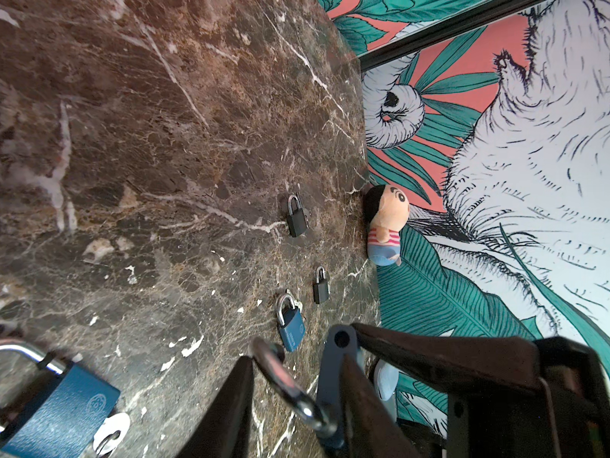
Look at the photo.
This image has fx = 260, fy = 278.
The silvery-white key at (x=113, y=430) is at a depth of 0.154 m.
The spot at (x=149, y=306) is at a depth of 0.181 m.
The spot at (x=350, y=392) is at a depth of 0.081 m.
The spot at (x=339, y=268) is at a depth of 0.481 m.
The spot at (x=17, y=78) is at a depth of 0.126 m.
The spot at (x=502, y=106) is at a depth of 0.593 m.
